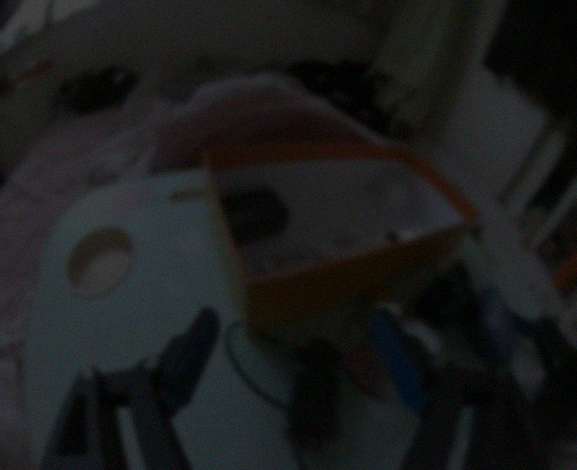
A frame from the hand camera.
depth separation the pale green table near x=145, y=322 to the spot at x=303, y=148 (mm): 64
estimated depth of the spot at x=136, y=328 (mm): 137
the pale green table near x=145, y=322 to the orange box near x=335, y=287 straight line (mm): 133
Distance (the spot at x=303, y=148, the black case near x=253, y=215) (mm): 75
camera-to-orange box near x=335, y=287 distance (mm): 147
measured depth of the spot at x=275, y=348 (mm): 150
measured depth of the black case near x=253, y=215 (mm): 193
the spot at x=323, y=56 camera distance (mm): 910
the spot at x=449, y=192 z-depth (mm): 222
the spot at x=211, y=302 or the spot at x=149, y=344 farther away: spot at x=211, y=302
